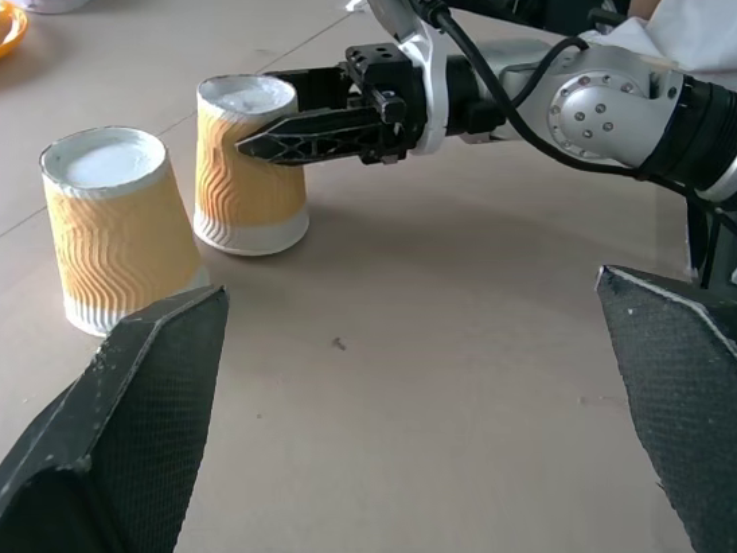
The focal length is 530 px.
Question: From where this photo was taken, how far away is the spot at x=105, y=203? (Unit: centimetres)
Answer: 22.8 cm

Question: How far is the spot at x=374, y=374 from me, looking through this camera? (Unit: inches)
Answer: 10.3 in

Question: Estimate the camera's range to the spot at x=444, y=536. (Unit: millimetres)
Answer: 208 mm

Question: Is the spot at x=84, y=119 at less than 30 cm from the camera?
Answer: No

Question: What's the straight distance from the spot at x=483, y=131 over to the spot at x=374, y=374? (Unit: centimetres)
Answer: 14.8 cm

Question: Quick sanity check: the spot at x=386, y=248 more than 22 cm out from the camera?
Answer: Yes

